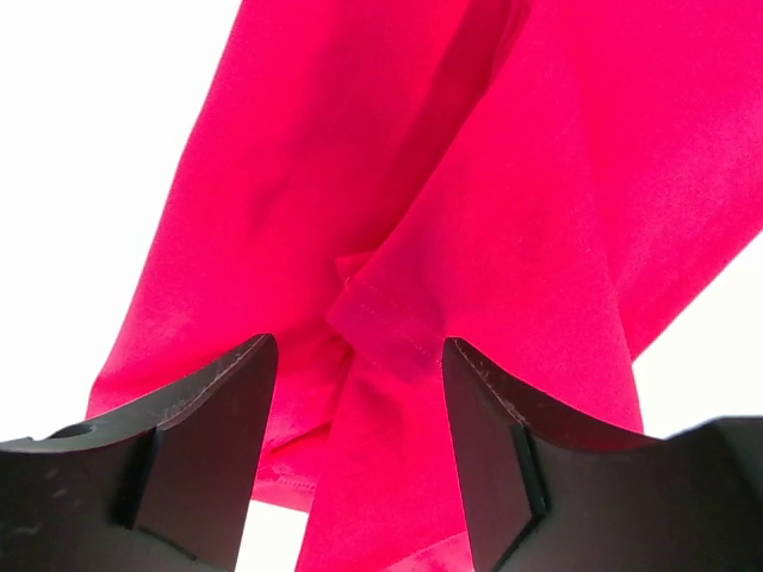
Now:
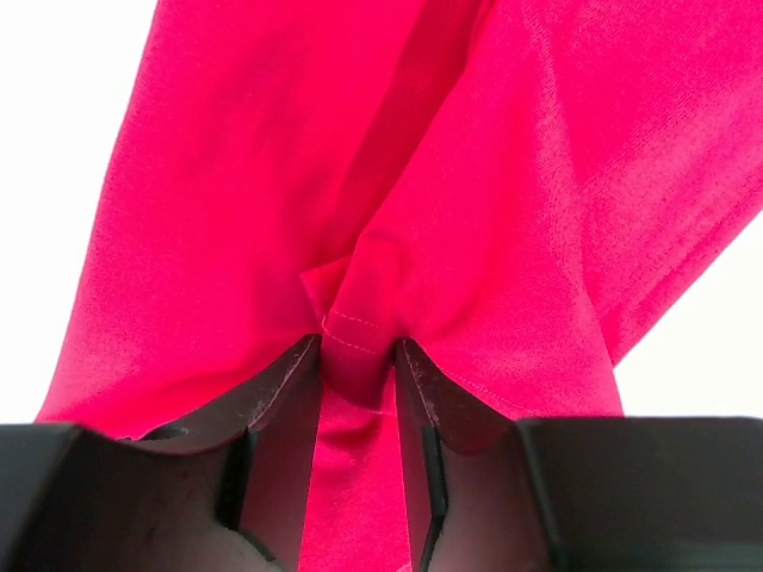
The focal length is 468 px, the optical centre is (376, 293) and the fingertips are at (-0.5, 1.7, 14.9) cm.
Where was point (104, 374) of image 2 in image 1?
[156, 338]
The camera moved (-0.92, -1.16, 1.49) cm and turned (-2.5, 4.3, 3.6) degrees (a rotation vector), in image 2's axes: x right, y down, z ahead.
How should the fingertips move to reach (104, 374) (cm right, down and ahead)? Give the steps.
Match in image 1: (156, 338)
Lens distortion: small
Corrected for the turn = (156, 338) rotated by (2.5, -4.3, -3.6) degrees = (115, 334)
Parallax in y = 334 − 374 = -40 px
Pixels from centre = 334 − 293 = 41 px
Depth = (focal length × move down − pixels from centre × move ahead) / parallax = (468 × (-1.16) − 41 × 1.49) / (-40) = (-542.88 − 61.09) / (-40) = -603.97 / (-40) = 15.1 cm
Right of the camera = (x − centre x) × depth / focal length = (104 − 376) × 15.1 / 468 = -8.8 cm
Down from the camera = (y − centre y) × depth / focal length = (374 − 293) × 15.1 / 468 = 2.6 cm
From the fingertips = (right, down, depth) − fingertips = (-8.8, 2.6, 15.1) − (-0.5, 1.7, 14.9) = (-8.3, 0.9, 0.2) cm
Between the fingers? no
